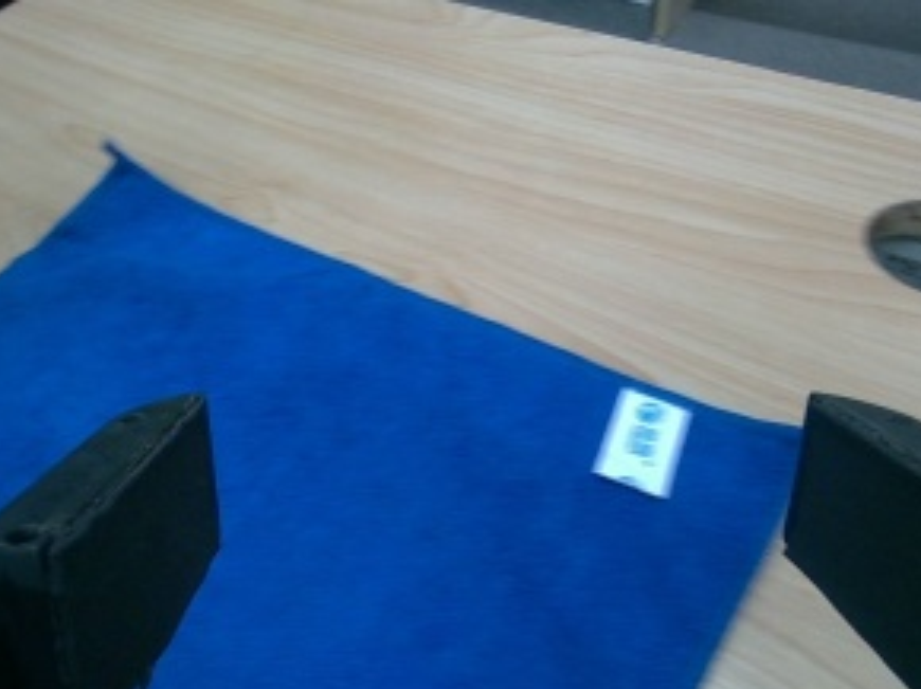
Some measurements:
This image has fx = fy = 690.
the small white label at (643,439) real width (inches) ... 0.8
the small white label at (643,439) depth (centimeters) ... 21.0
